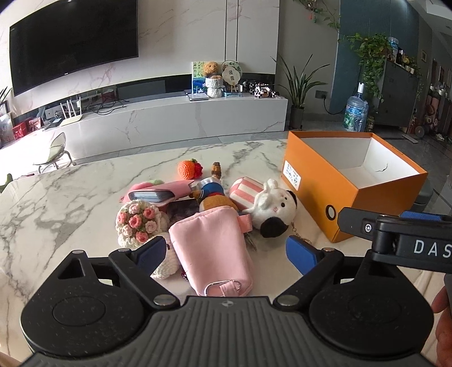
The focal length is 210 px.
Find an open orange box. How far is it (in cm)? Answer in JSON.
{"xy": [316, 186], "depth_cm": 35.7}
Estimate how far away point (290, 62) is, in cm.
173.3
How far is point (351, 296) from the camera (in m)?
0.06
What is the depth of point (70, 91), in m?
1.28
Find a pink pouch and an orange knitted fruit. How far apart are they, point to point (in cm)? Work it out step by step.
Pink pouch: at (212, 248), depth ≈ 25.3 cm
Orange knitted fruit: at (186, 169), depth ≈ 45.4 cm
Difference across the image ≈ 13.5 cm
Depth difference = 45.4 - 25.3 = 20.1 cm
Straight-line distance = √(difference across the image² + depth difference²) = √(13.5² + 20.1²) = 24.2 cm
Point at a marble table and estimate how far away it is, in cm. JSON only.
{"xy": [71, 203], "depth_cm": 39.4}
